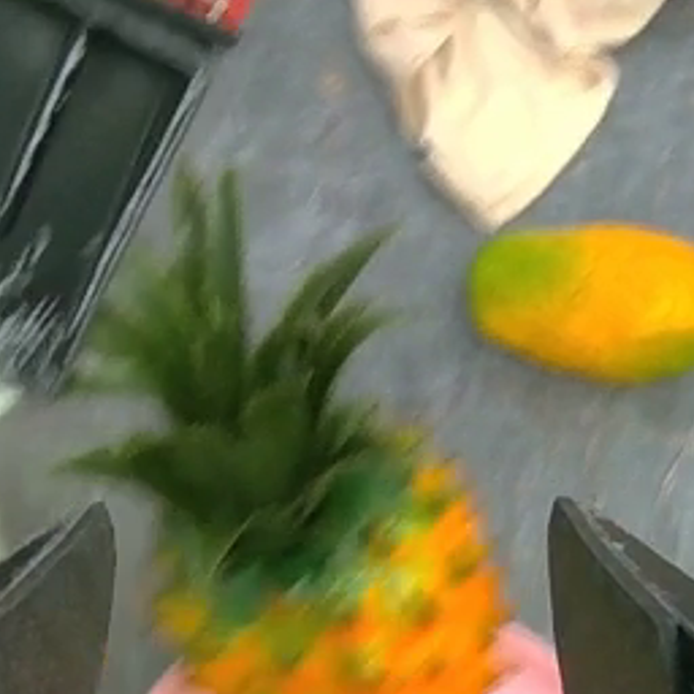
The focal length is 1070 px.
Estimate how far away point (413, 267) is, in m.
0.506
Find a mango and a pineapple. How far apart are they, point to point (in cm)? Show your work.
Mango: pixel (605, 299), depth ≈ 42.3 cm
Pineapple: pixel (329, 581), depth ≈ 27.1 cm
Gap across the image ≈ 13.8 cm
Depth gap = 42.3 − 27.1 = 15.2 cm
Straight-line distance = √(gap across the image² + depth gap²) = √(13.8² + 15.2²) = 20.5 cm
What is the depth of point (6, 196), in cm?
20.7
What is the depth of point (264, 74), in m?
0.576
